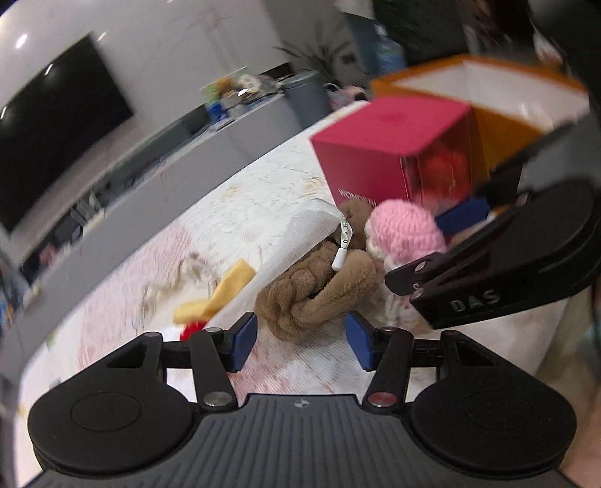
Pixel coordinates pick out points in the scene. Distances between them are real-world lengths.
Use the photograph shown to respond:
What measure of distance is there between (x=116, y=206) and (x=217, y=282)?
138.7 cm

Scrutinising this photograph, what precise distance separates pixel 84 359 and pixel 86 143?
1445 millimetres

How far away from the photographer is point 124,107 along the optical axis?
120.1cm

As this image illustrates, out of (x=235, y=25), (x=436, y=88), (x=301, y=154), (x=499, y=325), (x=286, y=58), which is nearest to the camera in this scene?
(x=499, y=325)

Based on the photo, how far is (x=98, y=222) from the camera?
1.274 m

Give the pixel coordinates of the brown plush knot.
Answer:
(319,285)

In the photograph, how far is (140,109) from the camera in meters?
1.316

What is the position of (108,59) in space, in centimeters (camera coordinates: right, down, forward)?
(-111.4, -113.2, 103.7)

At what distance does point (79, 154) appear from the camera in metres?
1.157

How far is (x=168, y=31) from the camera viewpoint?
1.156 m

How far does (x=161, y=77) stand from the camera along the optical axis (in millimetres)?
1293

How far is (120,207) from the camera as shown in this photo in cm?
131.8

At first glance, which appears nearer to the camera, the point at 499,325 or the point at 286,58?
the point at 499,325

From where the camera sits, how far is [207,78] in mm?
1450

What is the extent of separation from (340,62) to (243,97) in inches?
37.17

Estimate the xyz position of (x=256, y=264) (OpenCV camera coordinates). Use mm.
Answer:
(-51, 10, 320)

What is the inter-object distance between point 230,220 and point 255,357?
238 millimetres

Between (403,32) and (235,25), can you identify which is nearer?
(235,25)
